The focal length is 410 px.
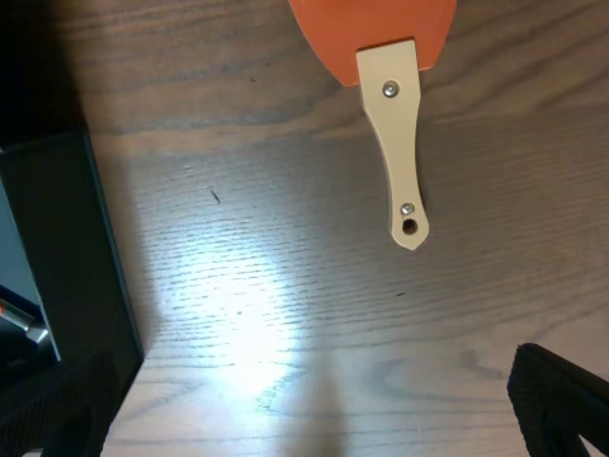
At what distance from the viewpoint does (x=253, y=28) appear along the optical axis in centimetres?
24.1

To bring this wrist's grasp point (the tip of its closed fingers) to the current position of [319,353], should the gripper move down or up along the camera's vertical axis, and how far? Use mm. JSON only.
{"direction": "down", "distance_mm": 63}

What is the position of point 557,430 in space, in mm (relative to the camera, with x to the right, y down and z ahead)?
(51, 40, 81)

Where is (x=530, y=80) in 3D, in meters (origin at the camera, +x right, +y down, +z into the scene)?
(0.141, -0.092, 0.251)

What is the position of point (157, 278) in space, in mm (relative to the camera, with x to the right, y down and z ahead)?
(-106, 36, 299)

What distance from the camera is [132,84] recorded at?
251 millimetres

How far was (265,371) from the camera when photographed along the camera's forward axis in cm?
32.8

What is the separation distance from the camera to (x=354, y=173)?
0.272m

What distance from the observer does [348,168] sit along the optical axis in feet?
0.888

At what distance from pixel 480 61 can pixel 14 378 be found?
401mm

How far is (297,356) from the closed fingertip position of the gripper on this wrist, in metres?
0.237

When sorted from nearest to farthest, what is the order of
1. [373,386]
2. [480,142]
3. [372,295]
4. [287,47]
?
[287,47] < [480,142] < [372,295] < [373,386]

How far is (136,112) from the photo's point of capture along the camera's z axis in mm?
257

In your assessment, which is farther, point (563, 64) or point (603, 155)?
point (603, 155)

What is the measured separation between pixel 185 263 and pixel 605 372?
1.137ft

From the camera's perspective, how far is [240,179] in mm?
273

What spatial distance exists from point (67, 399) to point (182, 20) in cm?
22.4

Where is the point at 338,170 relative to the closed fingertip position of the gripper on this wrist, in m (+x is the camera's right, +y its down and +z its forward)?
(0.021, -0.072, 0.176)

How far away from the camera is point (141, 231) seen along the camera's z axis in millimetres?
286

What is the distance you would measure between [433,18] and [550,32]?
0.258 feet

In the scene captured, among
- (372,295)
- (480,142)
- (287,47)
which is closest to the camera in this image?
(287,47)

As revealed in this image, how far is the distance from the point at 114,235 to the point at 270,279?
113 mm

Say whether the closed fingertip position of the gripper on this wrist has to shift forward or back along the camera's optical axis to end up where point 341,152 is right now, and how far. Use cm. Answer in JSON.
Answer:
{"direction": "forward", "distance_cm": 17.2}

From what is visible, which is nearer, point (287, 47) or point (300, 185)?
point (287, 47)

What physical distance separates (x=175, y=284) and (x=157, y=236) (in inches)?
1.52

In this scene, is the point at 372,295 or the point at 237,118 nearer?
the point at 237,118

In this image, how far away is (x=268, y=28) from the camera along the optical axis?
0.789 ft
